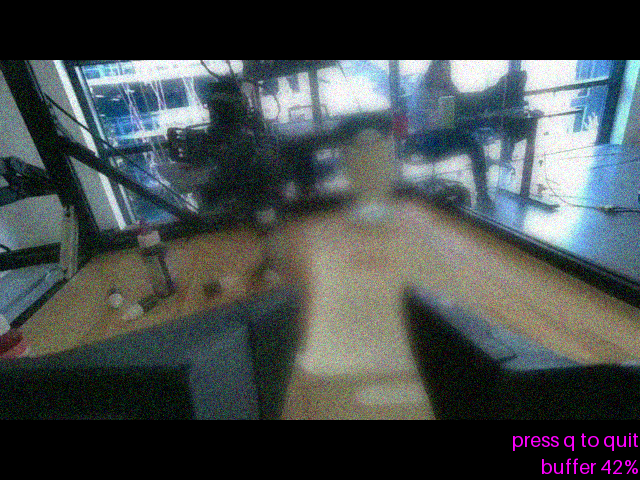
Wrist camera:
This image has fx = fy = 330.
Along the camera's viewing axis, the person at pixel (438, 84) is 8.6 feet out.
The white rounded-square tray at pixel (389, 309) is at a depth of 1.3 feet.
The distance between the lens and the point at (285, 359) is 0.3 feet.
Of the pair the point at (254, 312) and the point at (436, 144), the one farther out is the point at (436, 144).
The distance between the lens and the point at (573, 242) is 7.5 feet.
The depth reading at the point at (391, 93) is 10.6 feet.
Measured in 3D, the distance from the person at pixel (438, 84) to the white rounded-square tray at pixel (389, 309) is 9.0 feet.
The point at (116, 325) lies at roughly 1.4 feet from the camera.
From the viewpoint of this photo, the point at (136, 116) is 9.8 feet away.
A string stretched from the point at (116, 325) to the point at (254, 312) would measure 1.5 feet.
